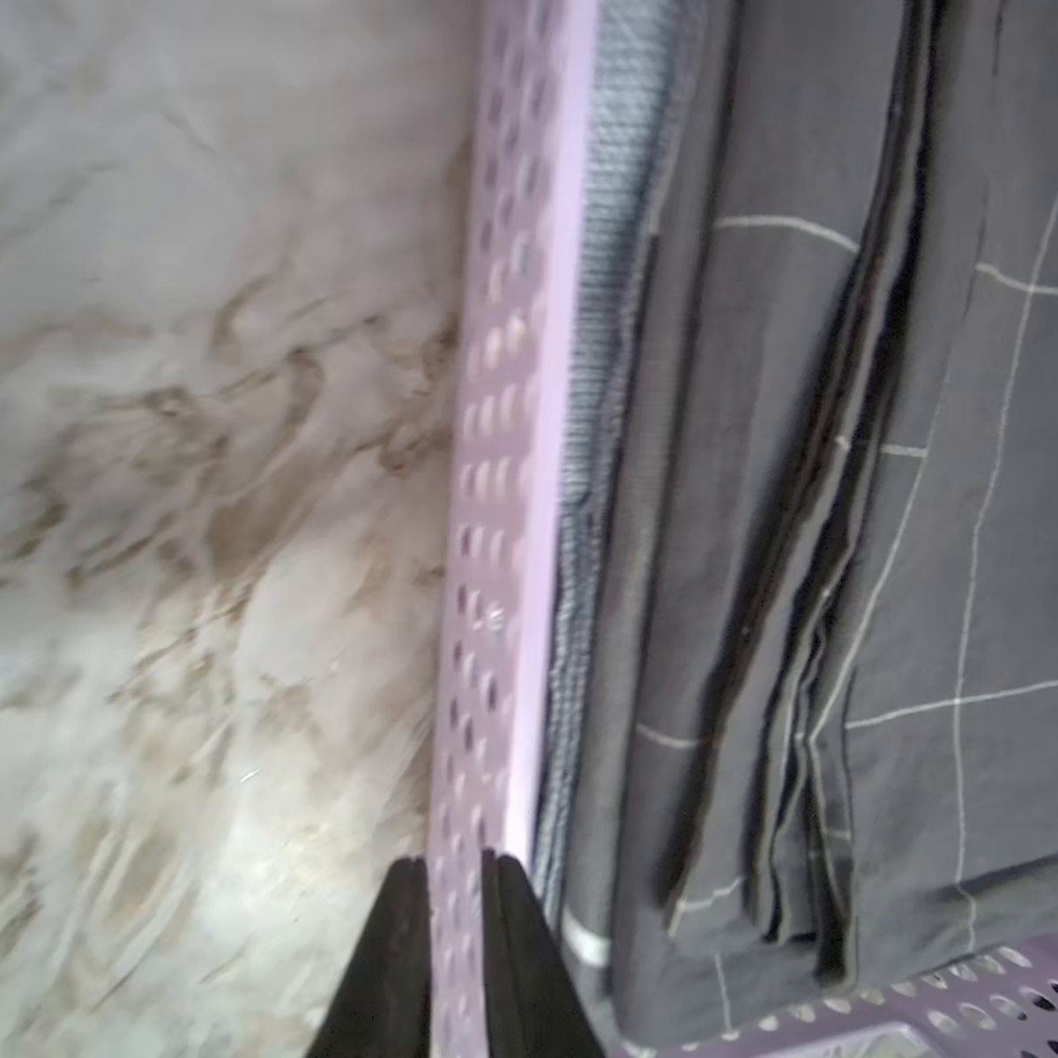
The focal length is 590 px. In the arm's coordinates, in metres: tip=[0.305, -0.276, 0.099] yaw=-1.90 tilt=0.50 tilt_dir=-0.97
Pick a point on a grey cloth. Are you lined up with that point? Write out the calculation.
Grey cloth: pixel (1007, 284)
Spot straight below the gripper: (372, 699)
Error right in the picture ~ 0.132 m
Error up in the picture ~ 0.100 m
Picture right, in the arm's axes = (cos(yaw), sin(yaw)) = (cos(-1.90), sin(-1.90)) = (-0.323, -0.946)
Picture up, in the arm's axes = (-sin(yaw), cos(yaw)) = (0.946, -0.323)
Move = error right * picture right + error up * picture up = 0.132 * (-0.323, -0.946) + 0.100 * (0.946, -0.323) = (0.052, -0.157) m
Target = tip + move = (0.305, -0.276) + (0.052, -0.157) = (0.357, -0.433) m
Length of the move = sqrt(0.052**2 + (-0.157)**2) = 0.165 m
Lined up (within 0.02 m)? 0.165 >= 0.02, so no
